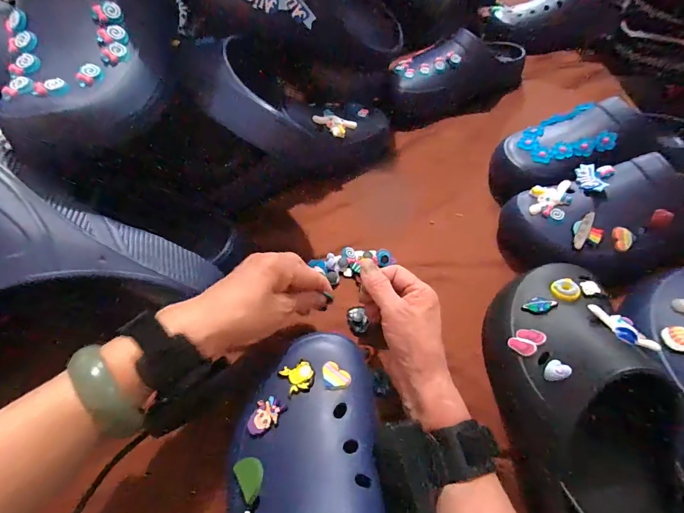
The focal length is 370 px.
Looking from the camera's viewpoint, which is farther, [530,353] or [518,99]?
[518,99]

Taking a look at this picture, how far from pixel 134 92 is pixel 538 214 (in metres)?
0.42

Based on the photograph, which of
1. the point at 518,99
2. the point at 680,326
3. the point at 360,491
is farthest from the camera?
the point at 518,99

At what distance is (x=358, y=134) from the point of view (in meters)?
0.51

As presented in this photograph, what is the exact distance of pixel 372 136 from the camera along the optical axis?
20.49 inches

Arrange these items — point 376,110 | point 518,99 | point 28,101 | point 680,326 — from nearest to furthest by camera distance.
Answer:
point 28,101, point 680,326, point 376,110, point 518,99

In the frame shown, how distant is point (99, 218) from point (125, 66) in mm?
140

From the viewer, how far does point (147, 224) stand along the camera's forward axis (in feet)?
1.16

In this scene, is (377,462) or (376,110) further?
(376,110)

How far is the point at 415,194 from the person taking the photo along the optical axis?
51.7 cm

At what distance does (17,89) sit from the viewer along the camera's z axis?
28.9 centimetres

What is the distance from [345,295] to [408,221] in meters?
0.15

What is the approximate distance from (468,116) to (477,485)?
1.737 ft

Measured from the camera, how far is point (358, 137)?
0.51m

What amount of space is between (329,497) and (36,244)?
29.7 cm

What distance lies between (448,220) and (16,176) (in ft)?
1.49

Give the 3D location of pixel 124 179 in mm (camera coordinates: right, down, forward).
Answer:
(-199, -71, 336)

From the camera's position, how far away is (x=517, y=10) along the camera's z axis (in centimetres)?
70.5

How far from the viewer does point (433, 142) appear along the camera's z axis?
0.56 metres

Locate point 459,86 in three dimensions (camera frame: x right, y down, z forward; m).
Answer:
(0.185, -0.267, 0.576)

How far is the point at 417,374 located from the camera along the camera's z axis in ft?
0.97

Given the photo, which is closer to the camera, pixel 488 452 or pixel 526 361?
pixel 488 452

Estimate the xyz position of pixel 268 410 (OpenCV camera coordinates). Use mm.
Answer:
(-58, 121, 289)
